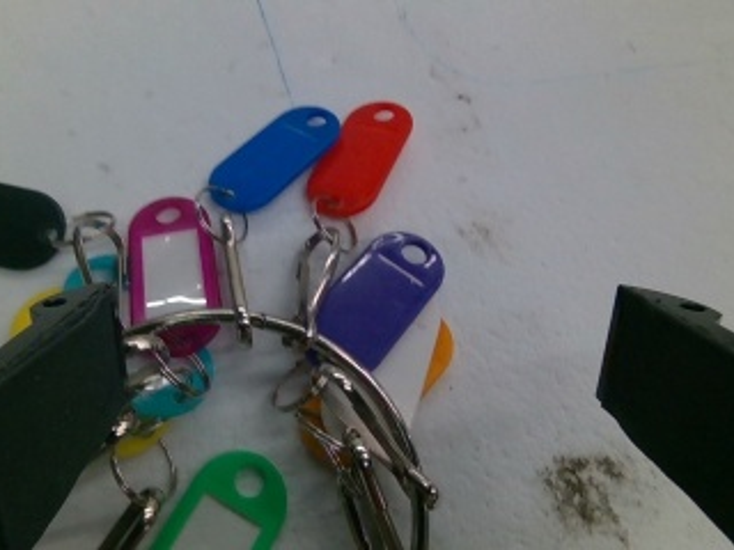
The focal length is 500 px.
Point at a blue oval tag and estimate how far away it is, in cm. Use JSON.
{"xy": [276, 159], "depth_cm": 14.7}
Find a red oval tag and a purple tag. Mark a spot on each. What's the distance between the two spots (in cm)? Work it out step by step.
Red oval tag: at (358, 159), depth ≈ 15.0 cm
Purple tag: at (379, 299), depth ≈ 12.5 cm
Offset in the image plane ≈ 4.1 cm
Depth offset = 15.0 - 12.5 = 2.5 cm
Straight-line distance = √(offset in the image plane² + depth offset²) = √(4.1² + 2.5²) = 4.8 cm
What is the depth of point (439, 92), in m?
0.174
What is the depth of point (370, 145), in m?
0.153
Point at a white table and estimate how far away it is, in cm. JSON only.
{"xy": [569, 136], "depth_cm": 17.2}
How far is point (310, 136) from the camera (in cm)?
15.2
